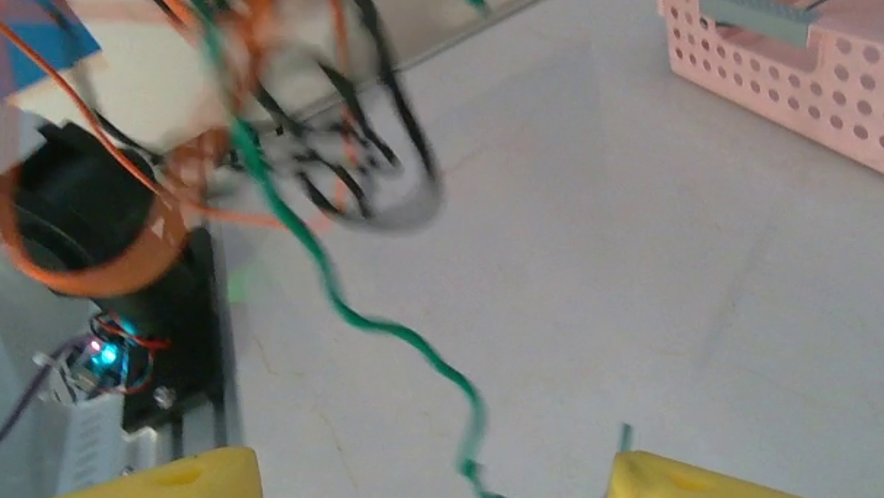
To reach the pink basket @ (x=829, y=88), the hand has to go right.
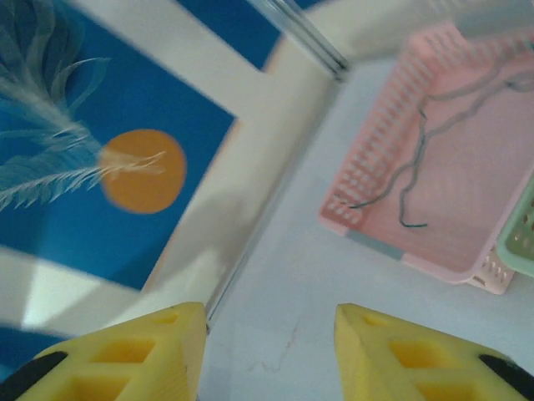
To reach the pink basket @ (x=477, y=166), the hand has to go right.
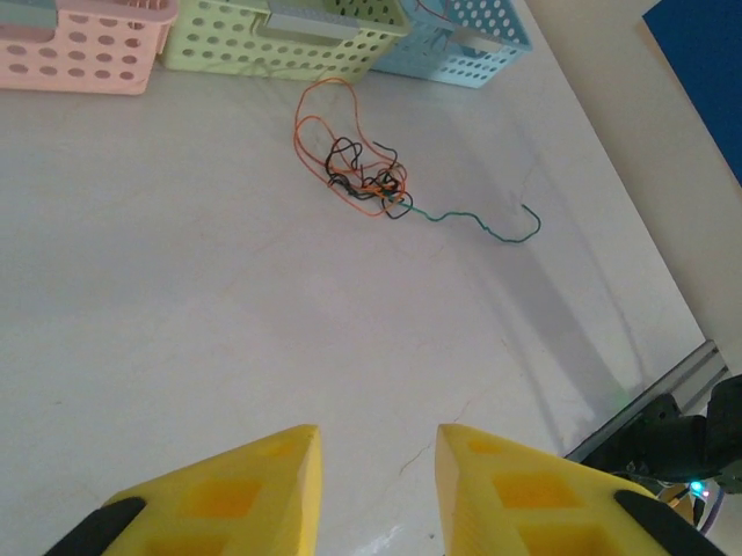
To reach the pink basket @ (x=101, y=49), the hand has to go left.
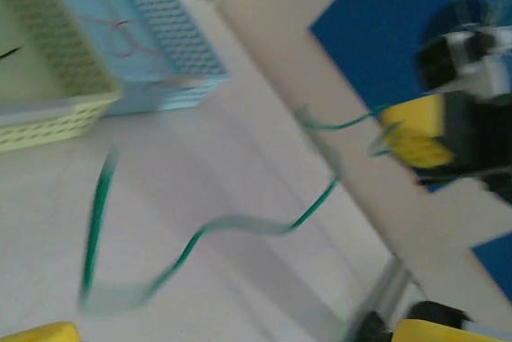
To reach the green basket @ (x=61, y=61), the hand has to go left.
